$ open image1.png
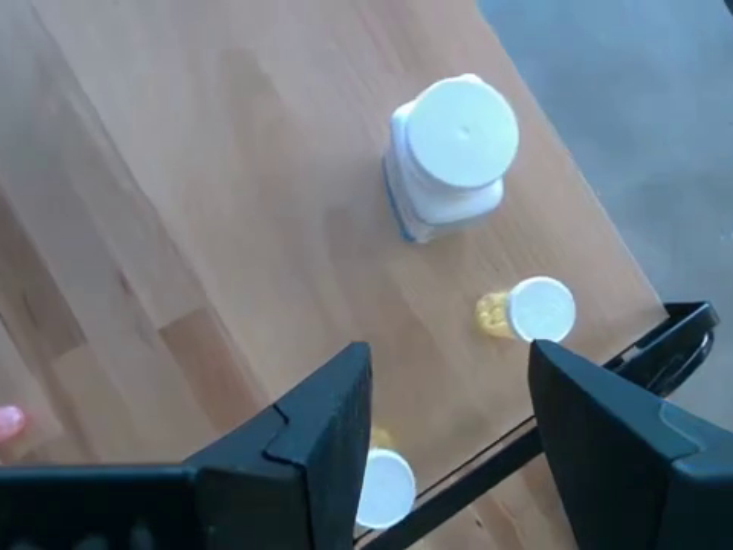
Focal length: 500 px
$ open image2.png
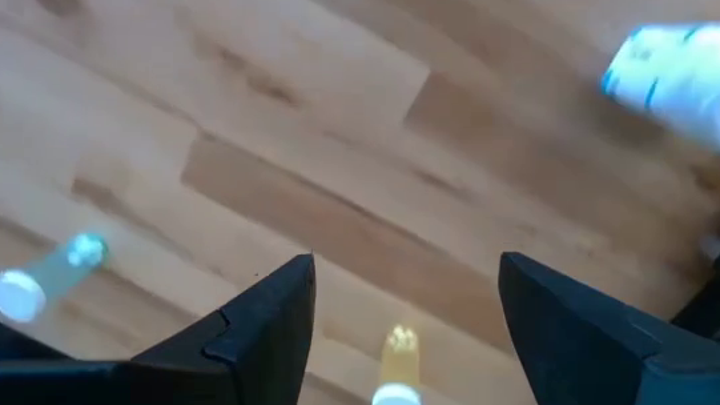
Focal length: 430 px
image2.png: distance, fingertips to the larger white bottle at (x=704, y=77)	12 cm
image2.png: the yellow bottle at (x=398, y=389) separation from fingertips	15 cm
